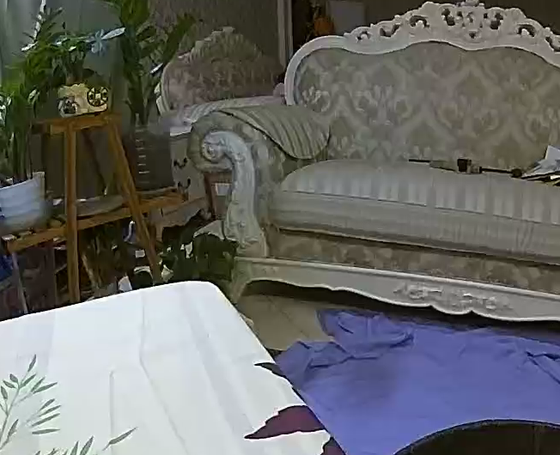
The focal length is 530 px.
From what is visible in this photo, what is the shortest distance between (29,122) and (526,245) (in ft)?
4.883

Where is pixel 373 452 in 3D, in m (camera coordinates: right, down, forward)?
(0.216, 0.511, 1.116)

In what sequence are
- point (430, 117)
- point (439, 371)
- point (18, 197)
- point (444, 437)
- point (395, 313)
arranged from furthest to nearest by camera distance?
point (430, 117) > point (395, 313) > point (439, 371) > point (18, 197) > point (444, 437)

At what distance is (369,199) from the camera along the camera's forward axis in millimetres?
1669

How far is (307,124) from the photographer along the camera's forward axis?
2186mm

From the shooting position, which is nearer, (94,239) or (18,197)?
(18,197)

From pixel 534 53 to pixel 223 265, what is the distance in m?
1.630

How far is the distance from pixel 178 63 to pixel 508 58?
2077 millimetres

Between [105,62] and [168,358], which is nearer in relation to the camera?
[168,358]

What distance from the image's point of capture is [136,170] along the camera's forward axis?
1.539 metres

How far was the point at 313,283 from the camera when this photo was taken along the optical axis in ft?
5.998

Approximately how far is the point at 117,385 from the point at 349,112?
2.074 meters

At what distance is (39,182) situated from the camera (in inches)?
53.23

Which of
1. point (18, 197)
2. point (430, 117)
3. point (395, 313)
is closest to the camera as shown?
point (18, 197)

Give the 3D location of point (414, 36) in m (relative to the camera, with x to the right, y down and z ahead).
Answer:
(0.596, -0.914, 2.288)

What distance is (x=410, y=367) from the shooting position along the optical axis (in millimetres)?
1459

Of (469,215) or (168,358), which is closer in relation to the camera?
(168,358)

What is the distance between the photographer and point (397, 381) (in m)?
1.397

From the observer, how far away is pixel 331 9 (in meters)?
5.295

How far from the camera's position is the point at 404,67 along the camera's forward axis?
2.211m

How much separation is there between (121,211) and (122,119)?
287 mm

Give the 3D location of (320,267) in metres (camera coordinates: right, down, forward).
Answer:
(0.140, 0.136, 1.810)

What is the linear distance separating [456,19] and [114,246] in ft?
5.849
